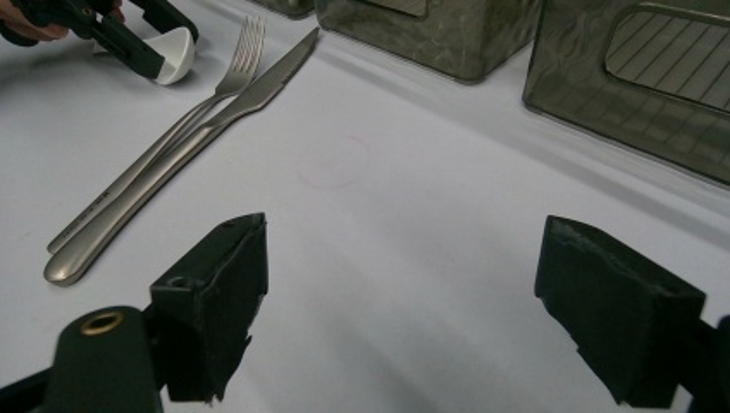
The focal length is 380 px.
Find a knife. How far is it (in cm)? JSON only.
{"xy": [69, 262], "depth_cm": 17.2}
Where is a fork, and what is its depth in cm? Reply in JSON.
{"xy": [236, 80], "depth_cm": 25.3}
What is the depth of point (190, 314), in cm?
6.0
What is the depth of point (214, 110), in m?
0.238
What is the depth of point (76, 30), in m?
0.233
